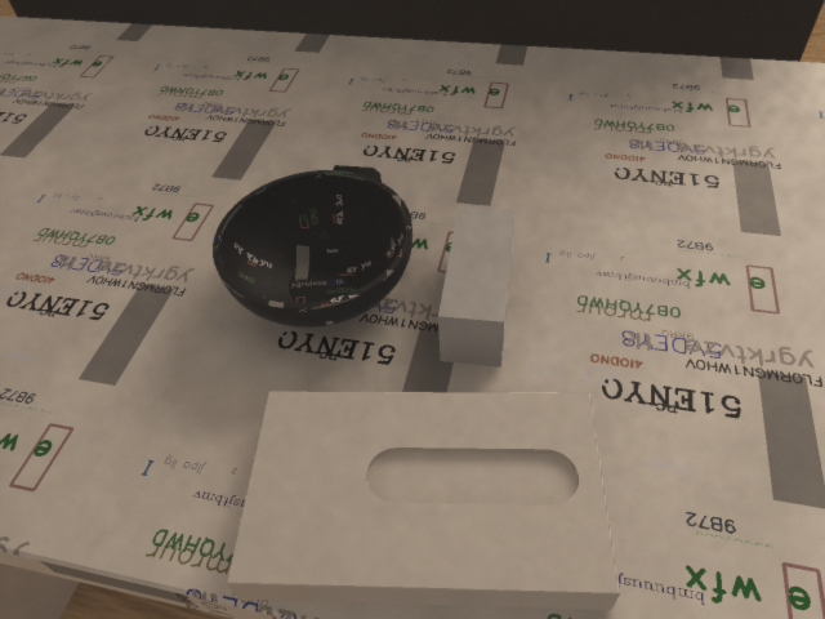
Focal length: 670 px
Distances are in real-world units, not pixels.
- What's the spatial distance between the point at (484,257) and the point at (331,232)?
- 12.8 cm
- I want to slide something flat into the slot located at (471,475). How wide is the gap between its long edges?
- 3.1 cm
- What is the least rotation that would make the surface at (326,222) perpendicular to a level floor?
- 48 deg
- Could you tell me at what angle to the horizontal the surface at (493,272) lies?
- 0 deg
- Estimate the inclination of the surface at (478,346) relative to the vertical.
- 0 deg
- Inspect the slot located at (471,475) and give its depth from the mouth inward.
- 0.5 cm
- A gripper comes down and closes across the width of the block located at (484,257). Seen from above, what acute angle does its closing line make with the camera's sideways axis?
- 14 deg
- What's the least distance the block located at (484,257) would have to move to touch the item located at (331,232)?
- 2.5 cm
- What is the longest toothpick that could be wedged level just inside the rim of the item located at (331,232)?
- 12.2 cm
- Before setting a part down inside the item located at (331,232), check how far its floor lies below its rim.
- 4.8 cm
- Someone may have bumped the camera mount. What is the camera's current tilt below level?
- 49 deg
